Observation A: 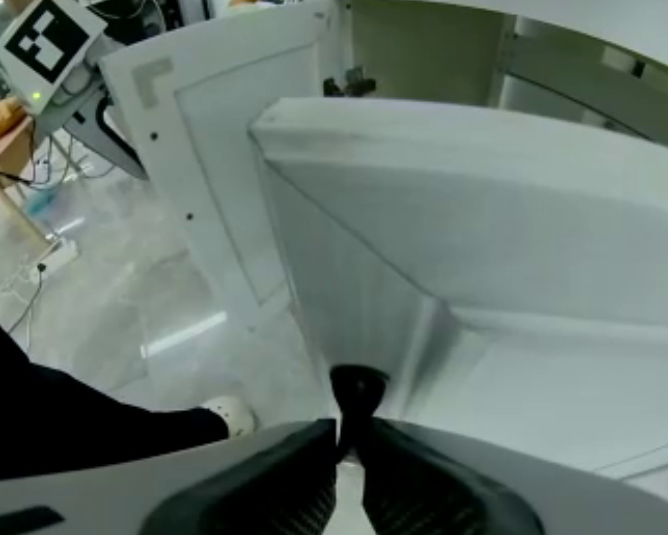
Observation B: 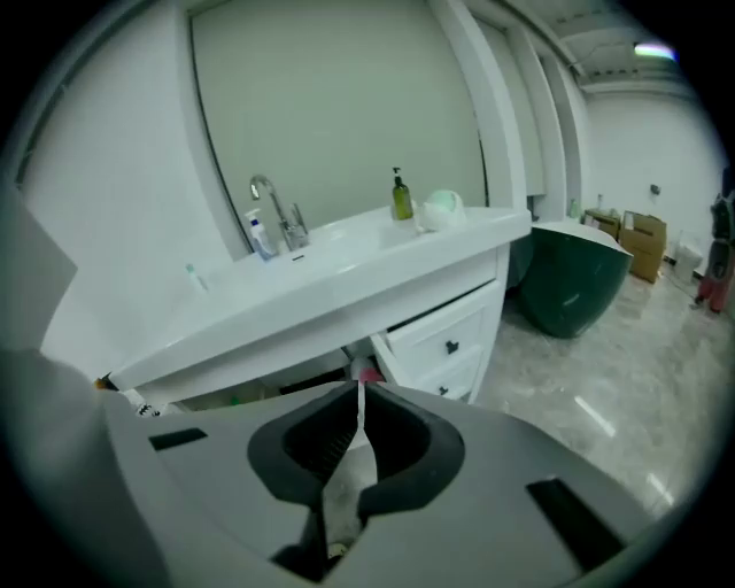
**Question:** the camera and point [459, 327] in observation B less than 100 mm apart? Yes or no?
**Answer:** no

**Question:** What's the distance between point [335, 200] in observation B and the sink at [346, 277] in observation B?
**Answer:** approximately 712 mm

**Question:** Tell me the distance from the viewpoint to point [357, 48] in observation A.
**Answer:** approximately 407 mm

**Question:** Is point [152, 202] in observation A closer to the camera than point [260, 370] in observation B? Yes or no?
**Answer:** no

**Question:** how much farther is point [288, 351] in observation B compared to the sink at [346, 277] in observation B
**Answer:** approximately 57 mm

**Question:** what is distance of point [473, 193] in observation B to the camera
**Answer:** approximately 977 mm

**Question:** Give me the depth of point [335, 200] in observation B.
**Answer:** approximately 766 mm

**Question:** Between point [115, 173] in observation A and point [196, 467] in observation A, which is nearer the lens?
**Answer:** point [196, 467] in observation A

